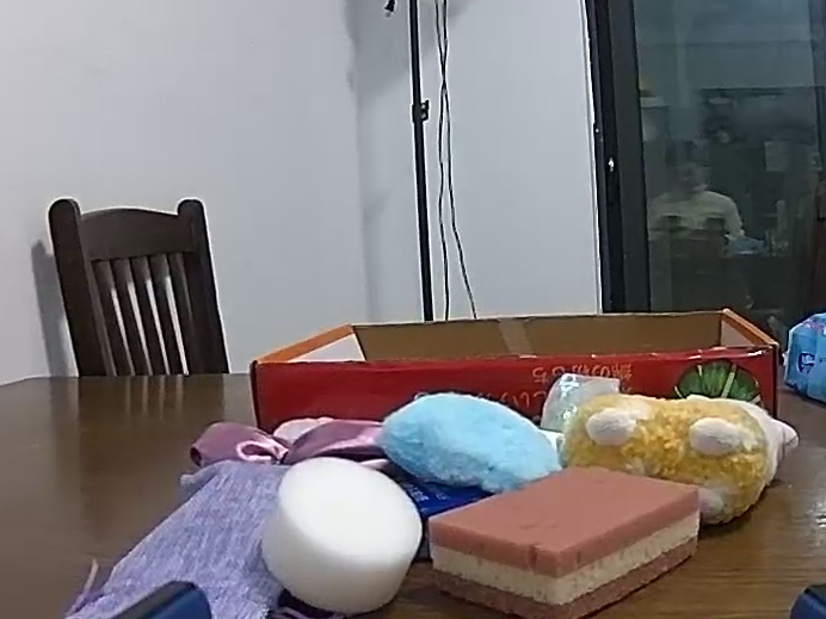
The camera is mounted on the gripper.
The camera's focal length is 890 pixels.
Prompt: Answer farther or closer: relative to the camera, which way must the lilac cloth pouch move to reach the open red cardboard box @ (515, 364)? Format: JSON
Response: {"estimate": "farther"}

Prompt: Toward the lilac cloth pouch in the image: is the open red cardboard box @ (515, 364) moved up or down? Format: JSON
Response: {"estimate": "down"}

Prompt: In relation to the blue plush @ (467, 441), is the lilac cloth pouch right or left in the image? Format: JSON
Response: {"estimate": "left"}

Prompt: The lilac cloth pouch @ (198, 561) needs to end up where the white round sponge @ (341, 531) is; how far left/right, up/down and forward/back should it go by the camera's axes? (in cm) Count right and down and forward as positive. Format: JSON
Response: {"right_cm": 6.3, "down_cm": -1.7, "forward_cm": -1.5}

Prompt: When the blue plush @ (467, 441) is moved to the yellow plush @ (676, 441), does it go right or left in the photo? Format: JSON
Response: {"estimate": "right"}

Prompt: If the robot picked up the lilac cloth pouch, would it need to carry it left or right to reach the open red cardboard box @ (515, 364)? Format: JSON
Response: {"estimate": "right"}

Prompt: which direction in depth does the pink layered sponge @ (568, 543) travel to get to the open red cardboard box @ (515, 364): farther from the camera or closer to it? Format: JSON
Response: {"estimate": "farther"}

